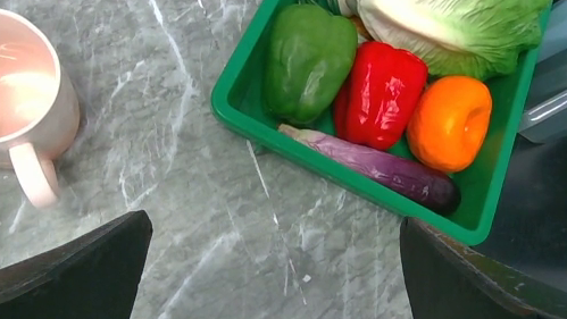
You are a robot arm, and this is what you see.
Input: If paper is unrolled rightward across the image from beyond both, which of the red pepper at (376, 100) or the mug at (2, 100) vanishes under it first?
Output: the mug
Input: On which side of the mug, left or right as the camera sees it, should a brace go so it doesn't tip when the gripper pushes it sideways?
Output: left
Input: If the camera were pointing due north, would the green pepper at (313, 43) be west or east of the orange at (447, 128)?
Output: west
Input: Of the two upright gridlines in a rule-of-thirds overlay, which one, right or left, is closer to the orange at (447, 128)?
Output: right
